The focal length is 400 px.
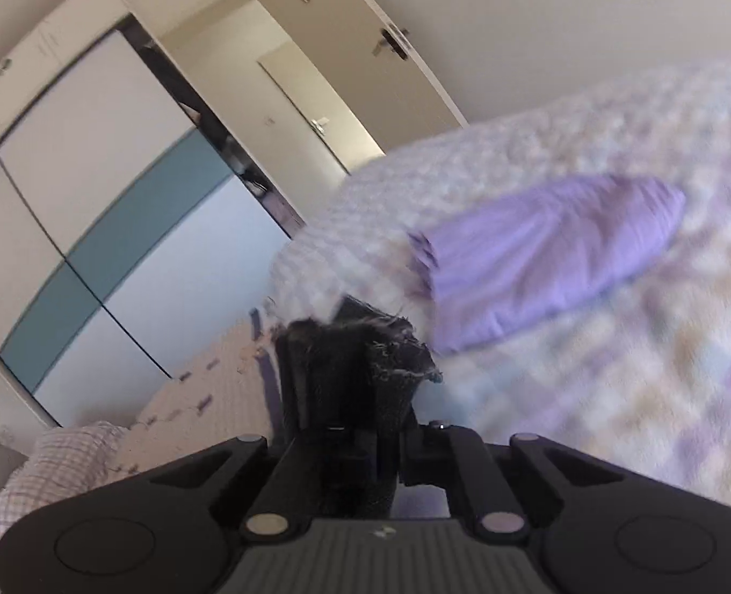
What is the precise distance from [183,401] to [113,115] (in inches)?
53.24

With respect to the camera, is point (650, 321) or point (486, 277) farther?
point (486, 277)

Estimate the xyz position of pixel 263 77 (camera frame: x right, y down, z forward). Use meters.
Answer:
(-0.959, -2.043, 3.228)

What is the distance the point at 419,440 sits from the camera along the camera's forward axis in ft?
0.306

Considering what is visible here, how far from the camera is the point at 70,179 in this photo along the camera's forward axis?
55.54 inches

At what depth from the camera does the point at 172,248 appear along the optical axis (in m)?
1.631

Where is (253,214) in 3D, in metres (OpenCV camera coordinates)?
(-0.502, -0.371, 1.721)

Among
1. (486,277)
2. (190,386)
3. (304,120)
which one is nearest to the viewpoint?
(486,277)

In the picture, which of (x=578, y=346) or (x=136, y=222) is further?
(x=136, y=222)

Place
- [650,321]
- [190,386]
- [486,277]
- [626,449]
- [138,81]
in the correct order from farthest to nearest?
1. [138,81]
2. [190,386]
3. [486,277]
4. [650,321]
5. [626,449]

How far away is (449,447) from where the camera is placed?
8.5 cm

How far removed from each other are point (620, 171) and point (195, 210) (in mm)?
1701

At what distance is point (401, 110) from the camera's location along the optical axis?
2.010 m

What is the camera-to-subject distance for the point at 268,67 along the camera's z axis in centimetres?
322.2

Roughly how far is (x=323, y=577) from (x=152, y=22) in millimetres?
2592

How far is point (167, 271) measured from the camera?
1641 mm

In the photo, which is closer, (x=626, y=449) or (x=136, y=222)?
(x=626, y=449)

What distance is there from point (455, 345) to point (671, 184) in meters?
0.191

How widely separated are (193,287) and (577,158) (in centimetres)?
167.9

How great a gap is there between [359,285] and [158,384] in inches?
65.39

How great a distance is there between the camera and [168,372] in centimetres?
171.7

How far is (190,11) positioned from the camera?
5.924ft

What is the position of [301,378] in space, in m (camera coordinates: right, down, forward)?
(-0.016, 0.020, 0.096)
